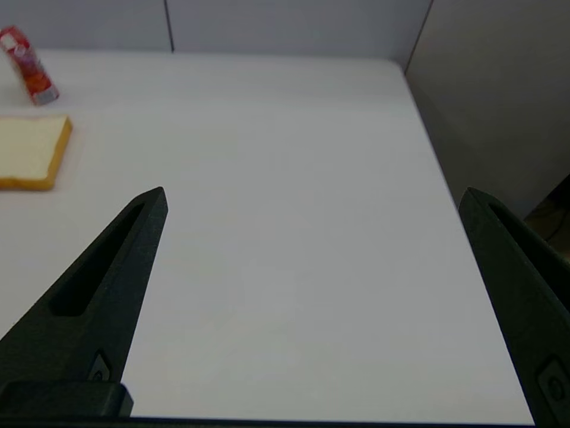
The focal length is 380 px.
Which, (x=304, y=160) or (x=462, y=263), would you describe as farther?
(x=304, y=160)

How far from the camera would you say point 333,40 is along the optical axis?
25.25 inches

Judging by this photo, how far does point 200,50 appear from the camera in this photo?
63.6 cm

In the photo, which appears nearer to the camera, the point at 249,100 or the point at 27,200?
the point at 27,200

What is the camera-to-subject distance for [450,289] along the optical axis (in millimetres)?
421

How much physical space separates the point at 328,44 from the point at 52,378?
0.671 m

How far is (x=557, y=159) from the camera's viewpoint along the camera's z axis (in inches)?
32.92

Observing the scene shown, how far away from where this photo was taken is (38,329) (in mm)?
73

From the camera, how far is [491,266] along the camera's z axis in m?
0.108

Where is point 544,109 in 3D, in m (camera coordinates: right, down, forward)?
(0.500, -0.201, 0.745)

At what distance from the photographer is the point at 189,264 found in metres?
0.409

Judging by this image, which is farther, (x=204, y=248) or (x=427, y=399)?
(x=204, y=248)

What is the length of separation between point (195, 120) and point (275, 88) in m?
0.145

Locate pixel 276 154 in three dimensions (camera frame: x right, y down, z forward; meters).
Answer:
(-0.012, -0.080, 0.522)

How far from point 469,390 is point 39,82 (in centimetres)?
63.1

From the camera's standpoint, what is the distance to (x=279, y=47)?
0.644m

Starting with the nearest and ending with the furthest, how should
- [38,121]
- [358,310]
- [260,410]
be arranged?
[260,410] → [358,310] → [38,121]

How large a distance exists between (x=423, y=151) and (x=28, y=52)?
54.9 centimetres

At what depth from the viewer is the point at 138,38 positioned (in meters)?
0.614

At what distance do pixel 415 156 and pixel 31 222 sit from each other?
495 millimetres

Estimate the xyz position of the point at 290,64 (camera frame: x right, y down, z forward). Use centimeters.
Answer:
(0.8, -25.5, 65.5)

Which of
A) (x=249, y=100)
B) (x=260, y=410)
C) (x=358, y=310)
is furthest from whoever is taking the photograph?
(x=249, y=100)

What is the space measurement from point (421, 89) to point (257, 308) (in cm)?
55.0
